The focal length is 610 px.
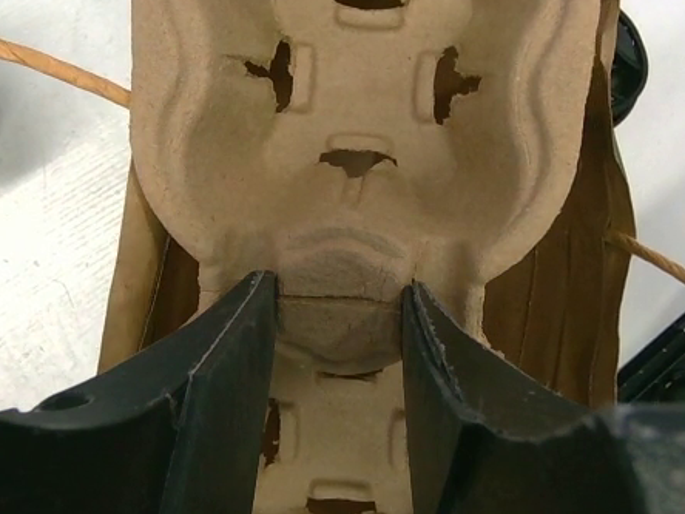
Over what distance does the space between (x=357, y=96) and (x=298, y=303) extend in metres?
0.062

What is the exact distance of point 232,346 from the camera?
102mm

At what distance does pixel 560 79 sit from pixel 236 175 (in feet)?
0.277

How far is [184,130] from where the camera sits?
5.74 inches

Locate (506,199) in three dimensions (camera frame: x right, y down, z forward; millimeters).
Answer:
(40, -14, 146)

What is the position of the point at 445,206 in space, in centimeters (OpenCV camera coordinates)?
(2.7, -1.4, 15.9)

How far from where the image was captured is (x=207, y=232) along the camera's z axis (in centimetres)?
15.1

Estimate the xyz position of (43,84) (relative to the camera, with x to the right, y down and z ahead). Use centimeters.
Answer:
(-18.7, -10.8, 37.6)

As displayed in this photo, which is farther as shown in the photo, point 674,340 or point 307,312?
point 674,340

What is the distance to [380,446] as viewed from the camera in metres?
0.173

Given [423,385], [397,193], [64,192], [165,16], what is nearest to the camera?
[423,385]

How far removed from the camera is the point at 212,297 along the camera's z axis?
0.151m

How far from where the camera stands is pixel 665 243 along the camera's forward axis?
49.0 centimetres

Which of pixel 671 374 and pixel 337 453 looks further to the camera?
pixel 671 374

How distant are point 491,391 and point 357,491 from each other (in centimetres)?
10.6

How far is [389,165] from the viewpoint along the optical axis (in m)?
0.171

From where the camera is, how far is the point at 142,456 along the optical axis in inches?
2.46

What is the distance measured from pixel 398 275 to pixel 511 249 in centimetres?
2.8

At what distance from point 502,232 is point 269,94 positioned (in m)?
0.074

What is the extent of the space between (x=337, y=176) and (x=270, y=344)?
5.4 centimetres

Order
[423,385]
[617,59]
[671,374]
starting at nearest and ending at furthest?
1. [423,385]
2. [617,59]
3. [671,374]

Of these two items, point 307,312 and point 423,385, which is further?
point 307,312

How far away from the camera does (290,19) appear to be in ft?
0.550
